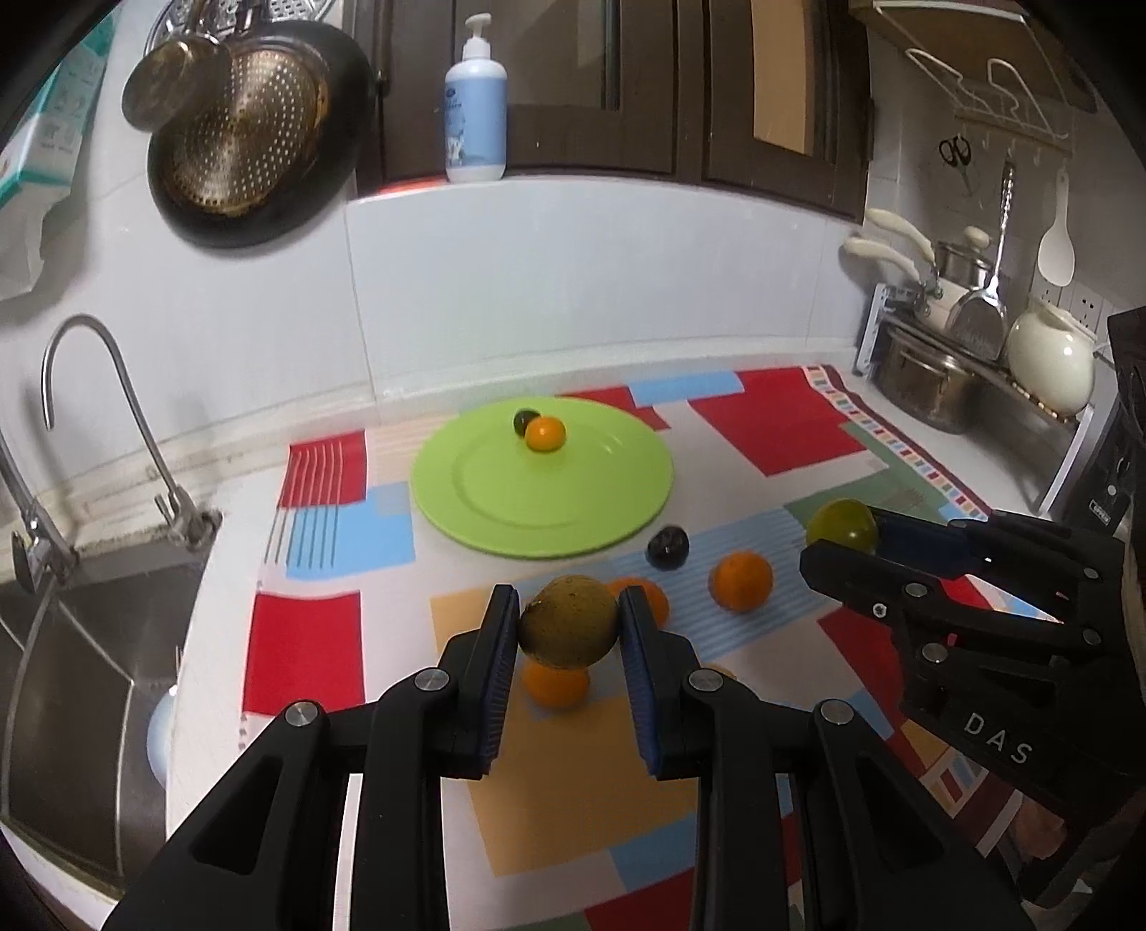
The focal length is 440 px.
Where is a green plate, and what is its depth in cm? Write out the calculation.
Location: (502, 495)
Endpoints: (410, 483), (674, 472)
Span in pixels = √((674 - 410)² + (483 - 472)²) = 264 px
True span ≈ 21.6 cm
Depth = focal length · true span / span in pixels = 440 · 21.6 / 264 = 36.0 cm
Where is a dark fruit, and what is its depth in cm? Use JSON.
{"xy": [525, 420], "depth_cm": 40.5}
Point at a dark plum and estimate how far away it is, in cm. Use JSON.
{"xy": [668, 546], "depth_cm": 28.5}
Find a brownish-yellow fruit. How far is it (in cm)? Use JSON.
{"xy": [568, 621], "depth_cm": 10.5}
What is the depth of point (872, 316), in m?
0.529
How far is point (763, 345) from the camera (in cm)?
53.4
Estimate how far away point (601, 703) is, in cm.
22.1
